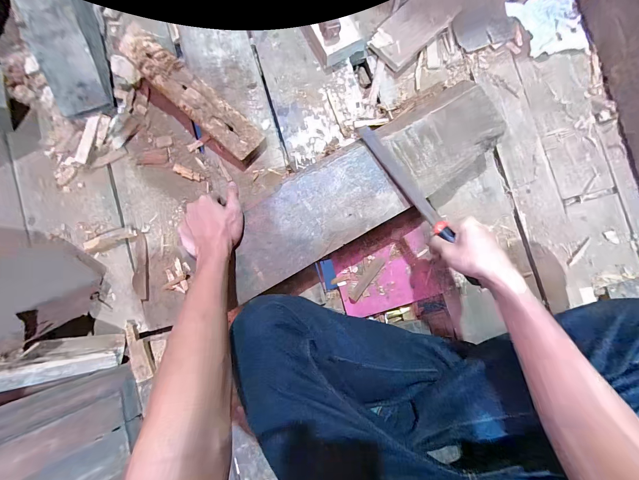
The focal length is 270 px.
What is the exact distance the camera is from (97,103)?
1.714ft

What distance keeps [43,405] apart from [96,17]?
0.726m

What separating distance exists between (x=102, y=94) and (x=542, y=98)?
868 millimetres

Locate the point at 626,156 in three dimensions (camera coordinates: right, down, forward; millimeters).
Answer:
(598, -163, 525)

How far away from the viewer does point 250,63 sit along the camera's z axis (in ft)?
1.799

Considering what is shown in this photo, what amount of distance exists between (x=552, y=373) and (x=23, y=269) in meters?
1.153

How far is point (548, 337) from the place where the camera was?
0.292 m

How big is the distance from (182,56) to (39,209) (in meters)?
0.430

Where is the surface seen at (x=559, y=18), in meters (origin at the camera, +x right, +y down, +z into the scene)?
(0.480, -0.443, 0.539)

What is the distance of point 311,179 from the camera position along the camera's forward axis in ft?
1.460

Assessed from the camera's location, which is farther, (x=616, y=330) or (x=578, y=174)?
(x=578, y=174)

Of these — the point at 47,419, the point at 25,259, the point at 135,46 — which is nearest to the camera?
the point at 47,419

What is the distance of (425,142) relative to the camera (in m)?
0.445

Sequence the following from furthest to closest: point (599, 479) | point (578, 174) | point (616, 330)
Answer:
1. point (578, 174)
2. point (616, 330)
3. point (599, 479)

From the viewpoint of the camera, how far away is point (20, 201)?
551 millimetres

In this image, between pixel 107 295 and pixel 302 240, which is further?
pixel 107 295

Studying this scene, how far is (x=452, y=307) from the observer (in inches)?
20.70

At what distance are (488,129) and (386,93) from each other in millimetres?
205

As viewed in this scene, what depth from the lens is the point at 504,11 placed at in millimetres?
541

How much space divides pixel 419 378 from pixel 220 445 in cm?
29.9

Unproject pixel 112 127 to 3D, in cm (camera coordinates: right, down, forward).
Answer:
(-41.2, -22.5, 53.7)

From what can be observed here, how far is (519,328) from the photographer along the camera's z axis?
314 mm

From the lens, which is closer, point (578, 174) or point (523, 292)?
point (523, 292)
